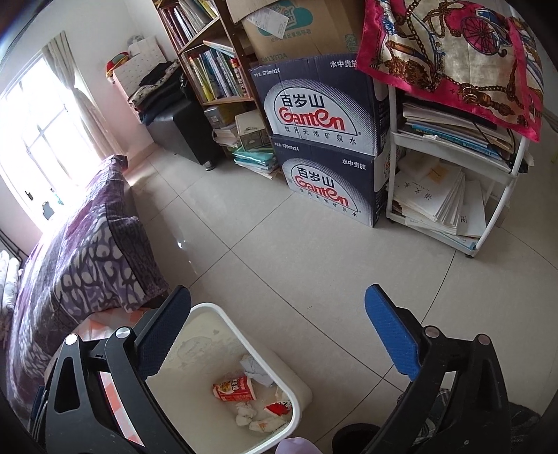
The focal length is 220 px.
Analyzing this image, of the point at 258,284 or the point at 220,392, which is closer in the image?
the point at 220,392

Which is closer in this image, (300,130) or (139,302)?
(139,302)

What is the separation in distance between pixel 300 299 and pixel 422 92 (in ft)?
1.758

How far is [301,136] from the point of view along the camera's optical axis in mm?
570

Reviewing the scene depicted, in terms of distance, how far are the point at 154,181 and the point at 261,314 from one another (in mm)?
1333

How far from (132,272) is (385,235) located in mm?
698

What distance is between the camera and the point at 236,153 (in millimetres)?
854

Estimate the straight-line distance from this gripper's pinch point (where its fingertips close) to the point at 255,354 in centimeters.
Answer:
15.0

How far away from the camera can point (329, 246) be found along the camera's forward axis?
2.001 feet

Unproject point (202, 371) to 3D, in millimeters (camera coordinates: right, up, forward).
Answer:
(-160, -299, 356)

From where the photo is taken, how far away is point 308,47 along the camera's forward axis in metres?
0.347

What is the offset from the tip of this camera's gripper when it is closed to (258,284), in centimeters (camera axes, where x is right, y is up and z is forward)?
(-6.0, -12.4, 46.9)

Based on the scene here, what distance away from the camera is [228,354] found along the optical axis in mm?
385

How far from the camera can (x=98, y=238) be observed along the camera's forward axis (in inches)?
15.72

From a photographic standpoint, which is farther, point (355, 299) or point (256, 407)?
point (355, 299)

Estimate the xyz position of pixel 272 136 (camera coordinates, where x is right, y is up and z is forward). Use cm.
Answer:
(-2.2, 29.4, 64.8)

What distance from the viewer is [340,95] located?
1.228 feet

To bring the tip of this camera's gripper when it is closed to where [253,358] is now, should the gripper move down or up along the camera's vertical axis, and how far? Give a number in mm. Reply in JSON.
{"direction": "down", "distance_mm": 245}

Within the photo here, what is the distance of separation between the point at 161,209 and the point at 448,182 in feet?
4.151

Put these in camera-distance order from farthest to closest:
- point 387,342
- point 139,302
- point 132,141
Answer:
1. point 132,141
2. point 139,302
3. point 387,342

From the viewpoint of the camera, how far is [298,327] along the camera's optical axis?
1.595 ft

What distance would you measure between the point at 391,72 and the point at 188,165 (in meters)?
1.339

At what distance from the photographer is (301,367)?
0.417m

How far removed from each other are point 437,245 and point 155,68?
7.066ft

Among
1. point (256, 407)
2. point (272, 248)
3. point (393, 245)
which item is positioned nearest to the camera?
point (256, 407)

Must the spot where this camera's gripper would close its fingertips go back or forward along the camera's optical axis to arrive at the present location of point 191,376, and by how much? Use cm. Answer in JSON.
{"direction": "forward", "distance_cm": 21.0}

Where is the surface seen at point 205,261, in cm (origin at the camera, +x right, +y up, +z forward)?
(-25.8, -11.5, 71.3)
